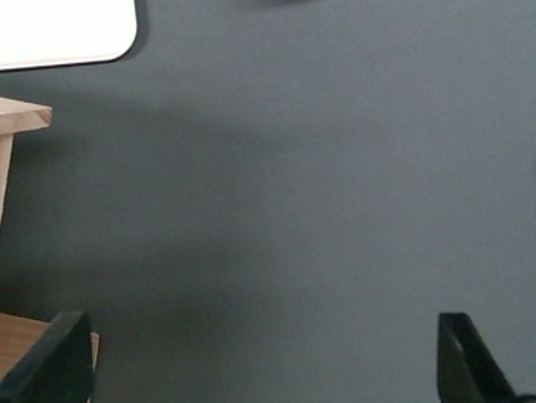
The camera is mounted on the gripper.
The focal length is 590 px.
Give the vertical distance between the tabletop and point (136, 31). 0 mm
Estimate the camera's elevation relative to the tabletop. 605 mm
